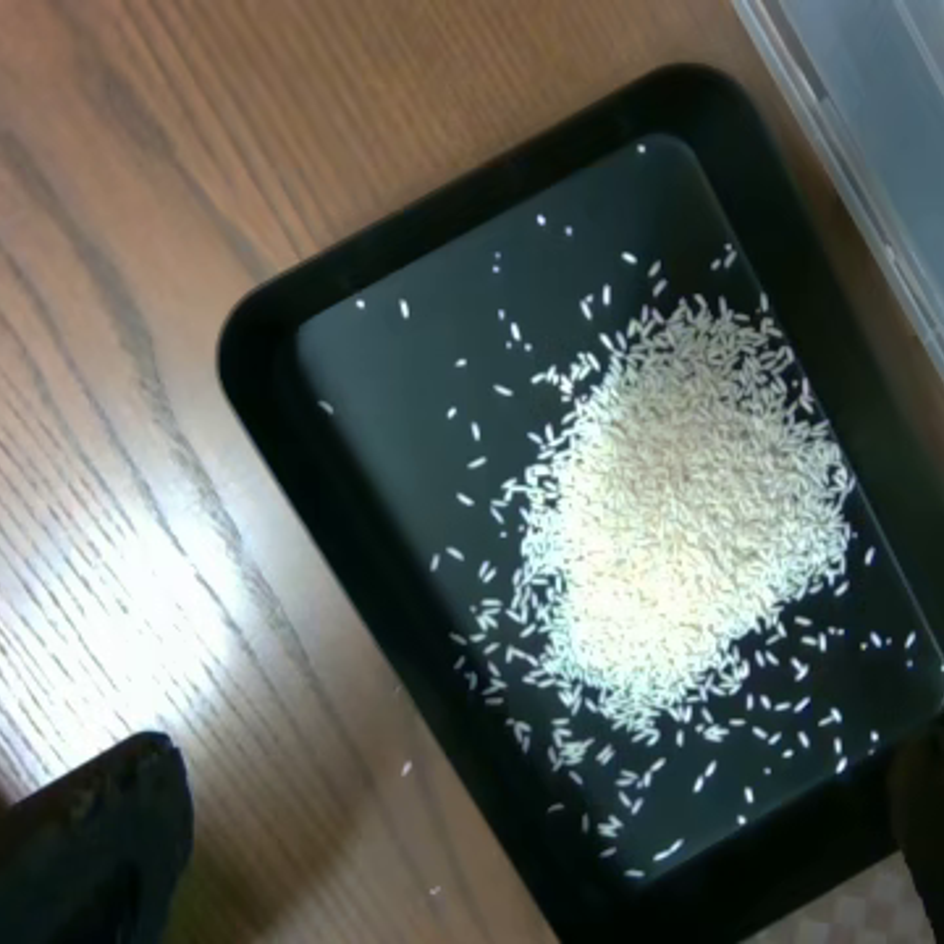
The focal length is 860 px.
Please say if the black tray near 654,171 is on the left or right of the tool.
Relative to the end effector, the black tray near 654,171 falls on the right.

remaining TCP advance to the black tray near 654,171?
Counting only the direction the gripper points, the black tray near 654,171 is ahead of the jaw tips by 24.5cm.

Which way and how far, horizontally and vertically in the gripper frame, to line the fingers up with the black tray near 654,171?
The sideways and vertical offset from the gripper's axis to the black tray near 654,171 is 4.2cm to the right and 3.5cm up.

